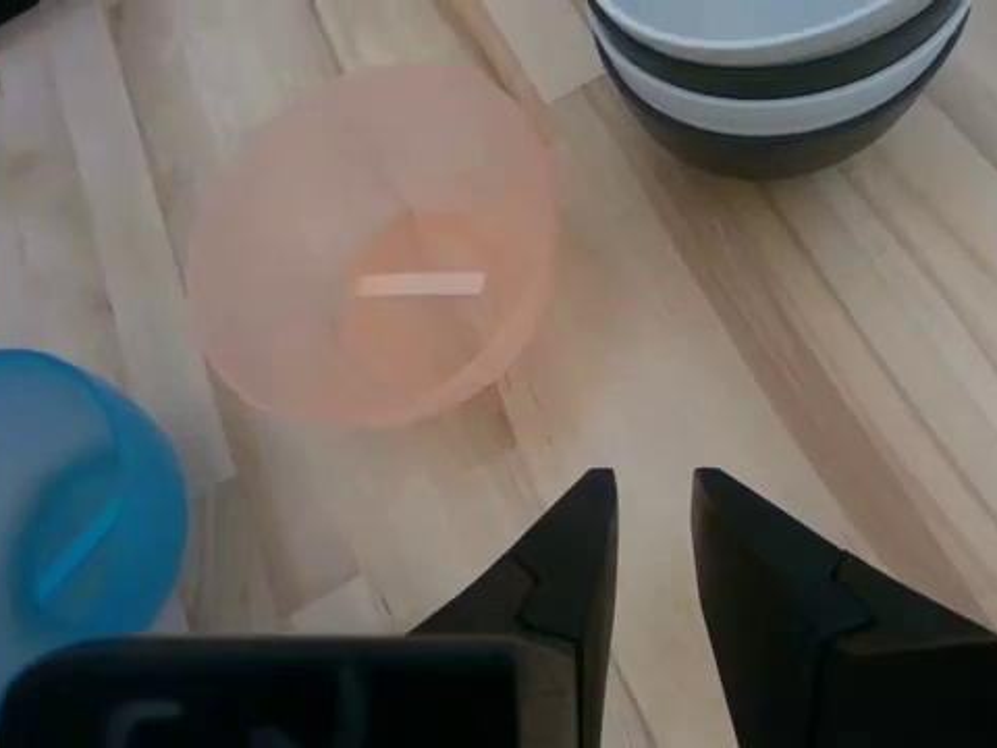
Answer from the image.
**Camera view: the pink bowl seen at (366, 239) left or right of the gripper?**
Compared with the jaws, the pink bowl seen at (366, 239) is off to the left.

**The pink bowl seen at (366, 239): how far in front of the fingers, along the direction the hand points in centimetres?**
The forward distance from the fingertips along the approach axis to the pink bowl seen at (366, 239) is 27.7 cm.

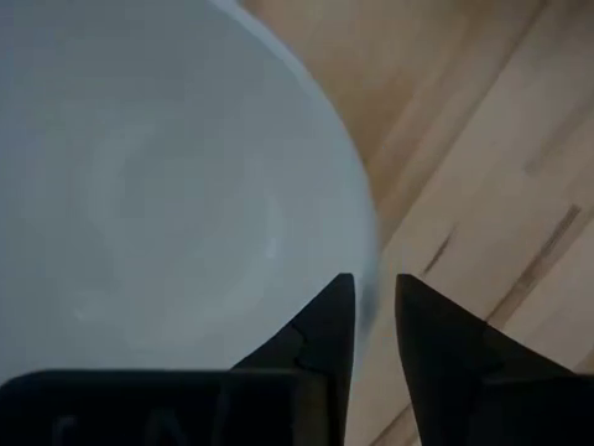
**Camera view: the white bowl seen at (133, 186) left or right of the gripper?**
Compared with the jaws, the white bowl seen at (133, 186) is off to the left.

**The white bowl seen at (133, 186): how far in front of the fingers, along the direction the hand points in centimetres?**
The forward distance from the fingertips along the approach axis to the white bowl seen at (133, 186) is 7.1 cm.

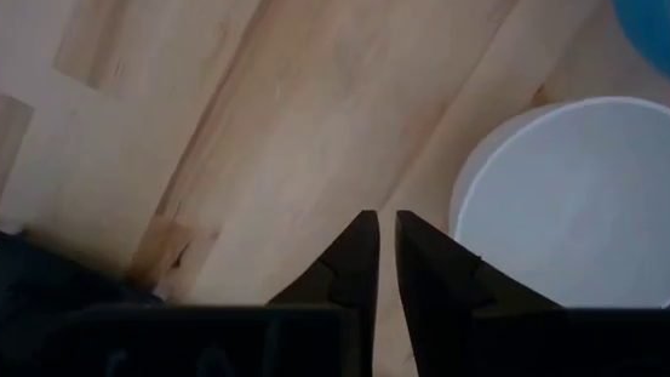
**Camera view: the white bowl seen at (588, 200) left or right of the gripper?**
Compared with the jaws, the white bowl seen at (588, 200) is off to the right.

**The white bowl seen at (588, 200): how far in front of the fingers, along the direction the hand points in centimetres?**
The forward distance from the fingertips along the approach axis to the white bowl seen at (588, 200) is 16.5 cm.

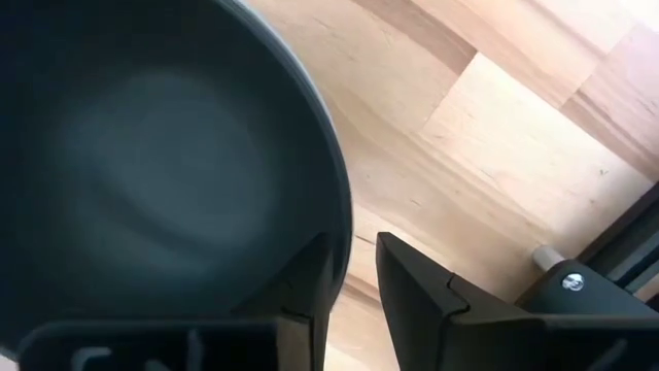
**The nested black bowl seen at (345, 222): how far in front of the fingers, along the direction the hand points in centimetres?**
The forward distance from the fingertips along the approach axis to the nested black bowl seen at (345, 222) is 1.7 cm.

